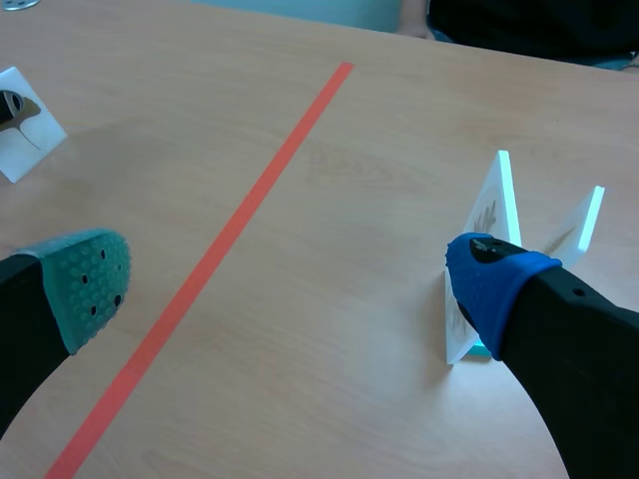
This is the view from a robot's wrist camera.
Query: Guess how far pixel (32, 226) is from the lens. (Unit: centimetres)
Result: 42.9 centimetres.
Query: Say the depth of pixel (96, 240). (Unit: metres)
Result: 0.095 metres.
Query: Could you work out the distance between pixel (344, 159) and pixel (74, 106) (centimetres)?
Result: 40.3 centimetres.
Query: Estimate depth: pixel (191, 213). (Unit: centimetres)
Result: 42.5 centimetres.
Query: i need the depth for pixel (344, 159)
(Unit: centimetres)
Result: 45.6 centimetres.
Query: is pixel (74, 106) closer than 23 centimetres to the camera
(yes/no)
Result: No.
